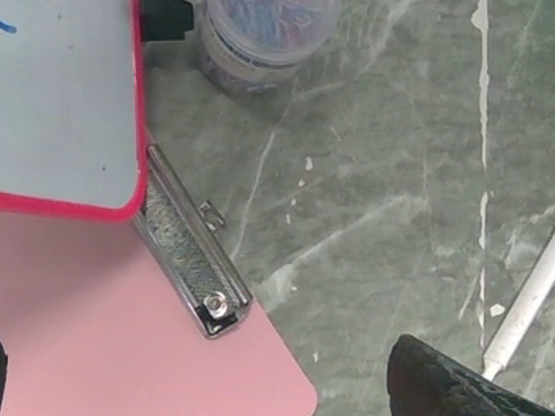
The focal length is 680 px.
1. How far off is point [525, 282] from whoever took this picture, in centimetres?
Estimated at 38.0 cm.
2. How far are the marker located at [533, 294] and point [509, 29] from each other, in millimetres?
approx 151 mm
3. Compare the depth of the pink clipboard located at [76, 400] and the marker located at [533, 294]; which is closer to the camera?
The pink clipboard is the nearer one.
